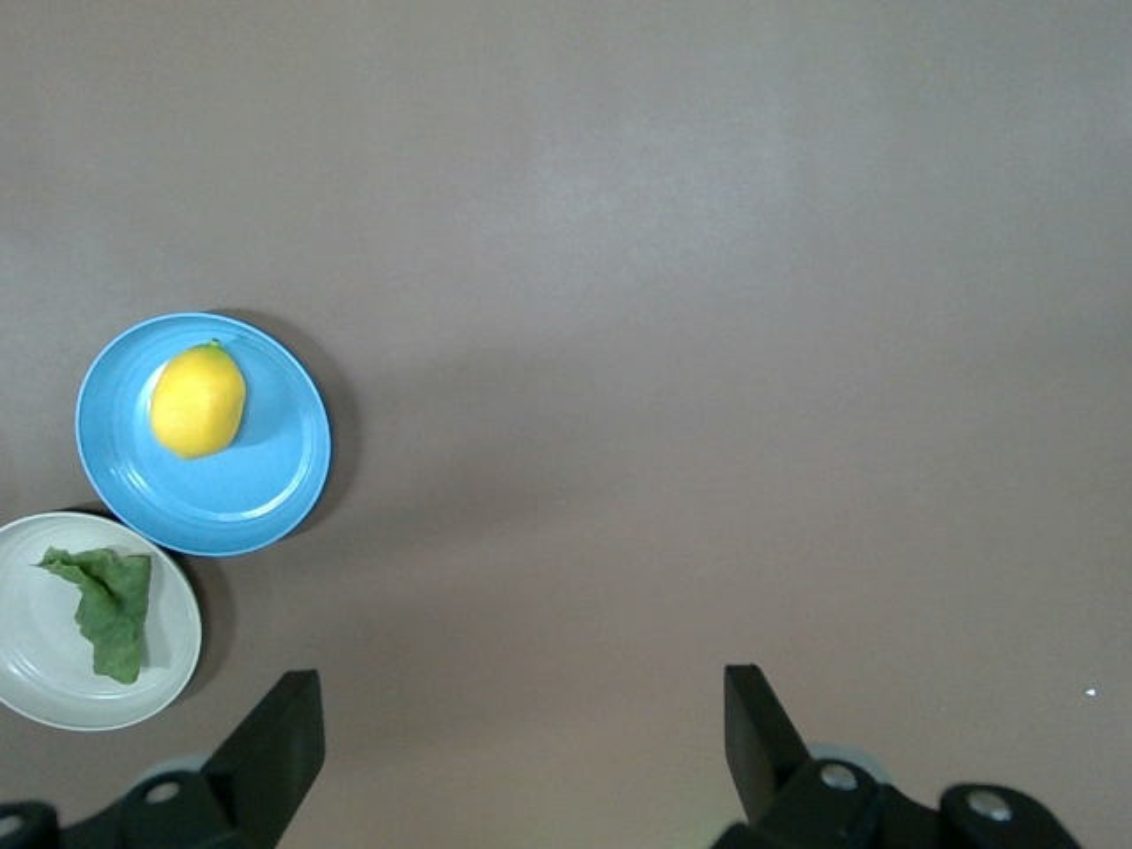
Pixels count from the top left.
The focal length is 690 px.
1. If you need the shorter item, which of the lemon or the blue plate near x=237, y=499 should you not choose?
the blue plate
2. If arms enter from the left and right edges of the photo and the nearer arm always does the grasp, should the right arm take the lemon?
no
